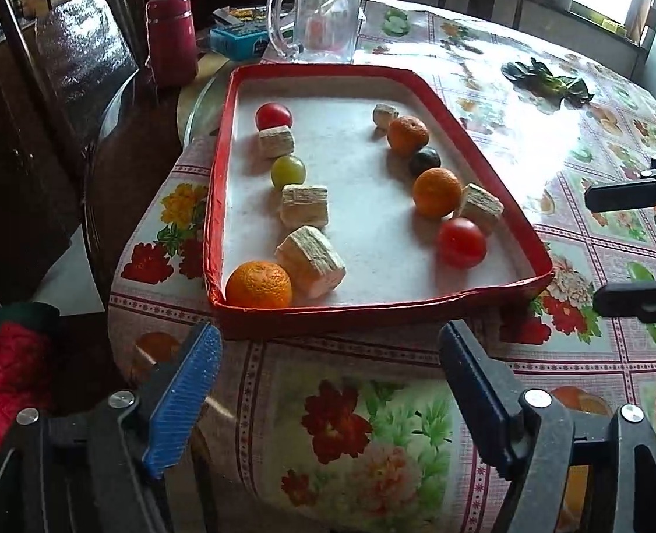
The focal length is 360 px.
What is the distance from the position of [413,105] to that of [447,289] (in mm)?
239

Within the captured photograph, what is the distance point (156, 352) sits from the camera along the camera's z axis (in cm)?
19.5

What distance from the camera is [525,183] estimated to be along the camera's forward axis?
0.30 meters

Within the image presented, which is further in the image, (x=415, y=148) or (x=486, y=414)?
(x=415, y=148)

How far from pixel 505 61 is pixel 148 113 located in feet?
1.86

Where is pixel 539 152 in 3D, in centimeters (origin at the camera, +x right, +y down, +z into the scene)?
(23.7, -12.2, 33.6)

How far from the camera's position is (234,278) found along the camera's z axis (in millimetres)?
177

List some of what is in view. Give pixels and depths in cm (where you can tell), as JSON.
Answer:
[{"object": "green grape", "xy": [288, 171], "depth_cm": 24.5}, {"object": "dark plum", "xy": [425, 160], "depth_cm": 26.7}, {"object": "clear glass mug", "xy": [323, 11]}, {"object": "red-rimmed tray", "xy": [381, 311], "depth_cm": 17.4}]

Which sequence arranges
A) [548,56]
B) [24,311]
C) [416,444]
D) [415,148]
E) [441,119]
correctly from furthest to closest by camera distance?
1. [548,56]
2. [24,311]
3. [441,119]
4. [415,148]
5. [416,444]

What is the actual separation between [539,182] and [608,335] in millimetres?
168

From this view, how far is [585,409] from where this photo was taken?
167 mm

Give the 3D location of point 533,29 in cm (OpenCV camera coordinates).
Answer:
(99.9, -110.8, 123.2)

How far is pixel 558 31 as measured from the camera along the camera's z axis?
1.21 meters

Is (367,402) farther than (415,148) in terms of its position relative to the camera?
No

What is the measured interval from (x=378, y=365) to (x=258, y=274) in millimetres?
79

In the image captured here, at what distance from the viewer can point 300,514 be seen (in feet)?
0.55

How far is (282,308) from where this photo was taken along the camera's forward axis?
179mm

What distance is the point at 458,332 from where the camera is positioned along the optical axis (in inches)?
4.17
